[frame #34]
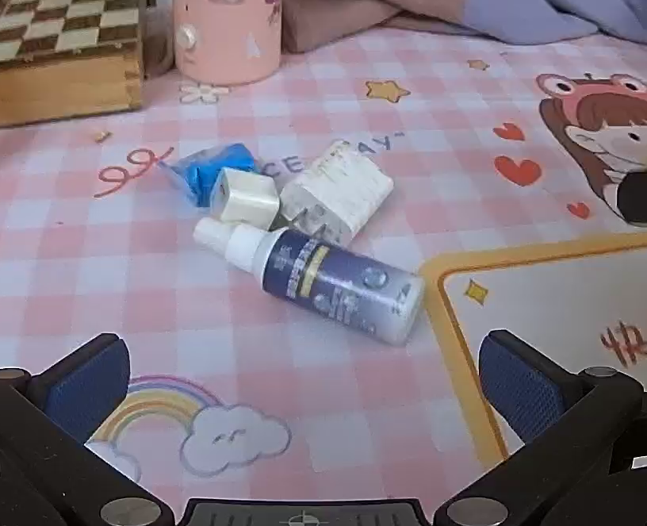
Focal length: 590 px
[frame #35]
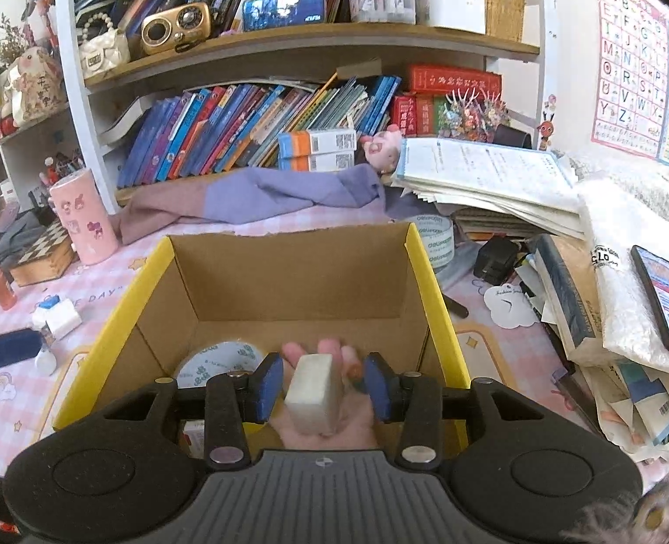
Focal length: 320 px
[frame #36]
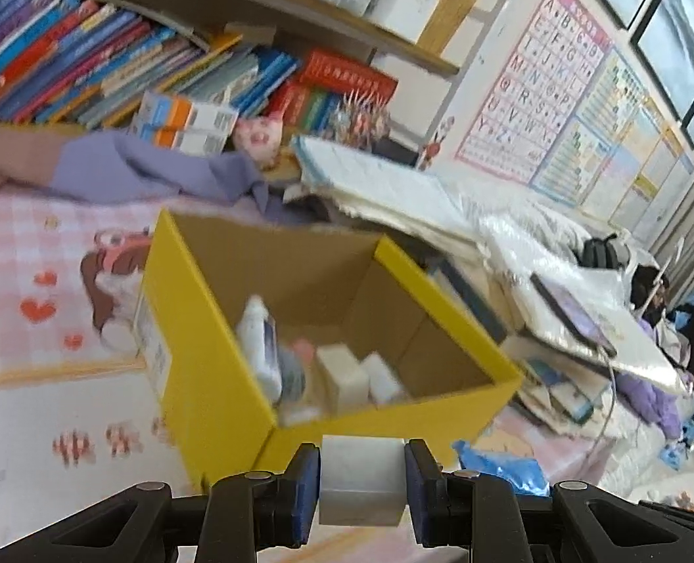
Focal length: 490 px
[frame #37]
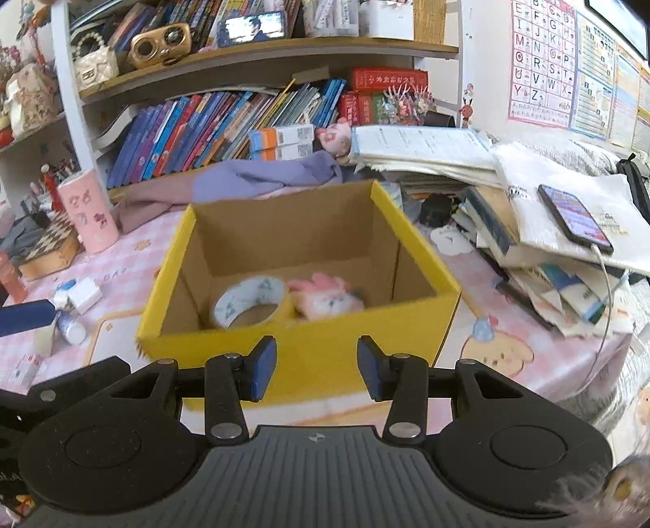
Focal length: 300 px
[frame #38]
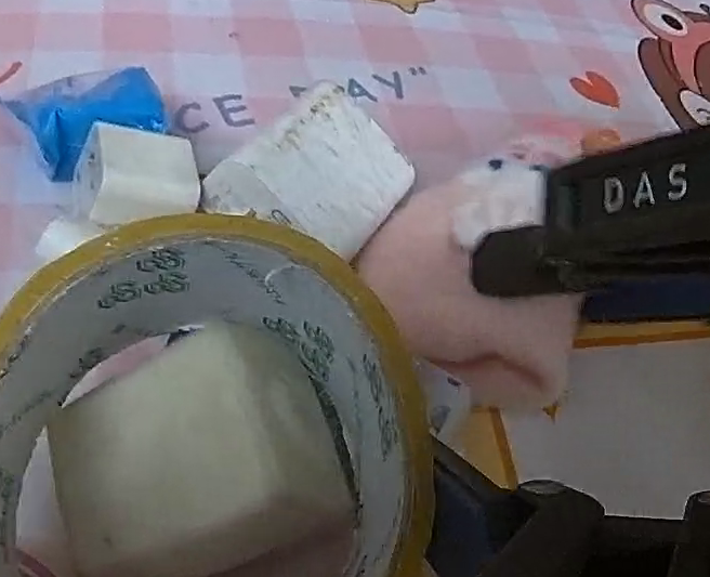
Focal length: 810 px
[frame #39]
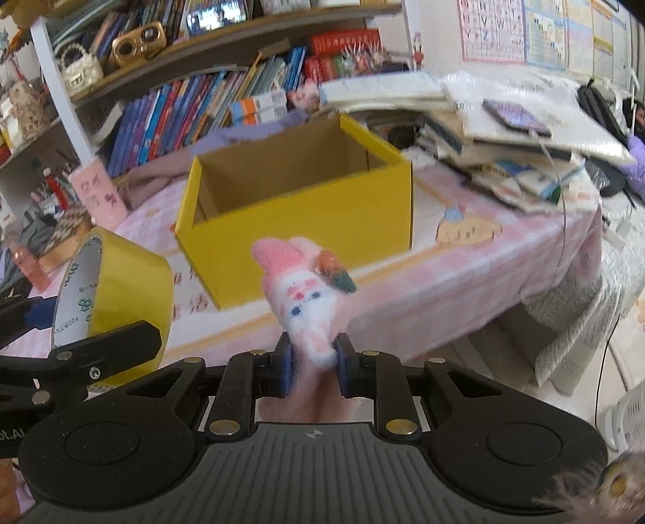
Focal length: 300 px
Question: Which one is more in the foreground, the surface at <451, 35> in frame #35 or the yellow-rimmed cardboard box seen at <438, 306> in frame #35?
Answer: yellow-rimmed cardboard box seen at <438, 306> in frame #35

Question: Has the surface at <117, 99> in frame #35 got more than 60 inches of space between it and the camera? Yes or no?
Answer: No

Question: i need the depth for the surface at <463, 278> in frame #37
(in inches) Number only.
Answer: 15.5

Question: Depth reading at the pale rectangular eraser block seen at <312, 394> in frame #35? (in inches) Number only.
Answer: 8.9

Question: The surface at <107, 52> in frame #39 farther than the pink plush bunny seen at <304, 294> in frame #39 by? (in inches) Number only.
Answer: 14.0

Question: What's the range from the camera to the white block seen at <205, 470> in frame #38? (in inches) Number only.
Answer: 6.0

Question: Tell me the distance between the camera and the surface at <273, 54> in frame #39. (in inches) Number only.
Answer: 27.0

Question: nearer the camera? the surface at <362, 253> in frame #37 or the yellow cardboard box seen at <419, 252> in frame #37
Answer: yellow cardboard box seen at <419, 252> in frame #37

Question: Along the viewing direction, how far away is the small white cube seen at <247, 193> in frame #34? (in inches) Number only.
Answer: 12.0

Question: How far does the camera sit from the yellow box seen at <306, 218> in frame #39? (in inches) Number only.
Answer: 11.4

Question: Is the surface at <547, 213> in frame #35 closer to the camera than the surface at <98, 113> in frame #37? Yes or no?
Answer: Yes

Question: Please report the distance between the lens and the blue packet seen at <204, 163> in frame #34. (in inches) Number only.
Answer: 12.9

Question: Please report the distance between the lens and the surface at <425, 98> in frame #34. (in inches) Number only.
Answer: 17.7

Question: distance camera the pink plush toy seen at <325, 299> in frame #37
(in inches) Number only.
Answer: 13.4

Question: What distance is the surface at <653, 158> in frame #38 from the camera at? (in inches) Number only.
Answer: 5.3

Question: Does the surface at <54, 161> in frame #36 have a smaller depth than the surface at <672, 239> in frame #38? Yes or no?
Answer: No

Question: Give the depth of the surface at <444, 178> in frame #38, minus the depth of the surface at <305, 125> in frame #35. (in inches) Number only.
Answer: -13.1

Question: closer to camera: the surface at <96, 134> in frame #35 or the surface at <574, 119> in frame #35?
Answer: surface at <96, 134> in frame #35

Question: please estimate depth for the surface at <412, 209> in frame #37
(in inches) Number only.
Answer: 20.7

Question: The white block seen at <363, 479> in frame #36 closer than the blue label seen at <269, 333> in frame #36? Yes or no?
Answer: Yes

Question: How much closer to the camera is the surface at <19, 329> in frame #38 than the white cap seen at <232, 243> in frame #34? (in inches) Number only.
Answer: 6.5

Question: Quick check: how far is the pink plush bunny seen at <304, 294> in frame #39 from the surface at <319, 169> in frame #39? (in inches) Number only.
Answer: 15.2

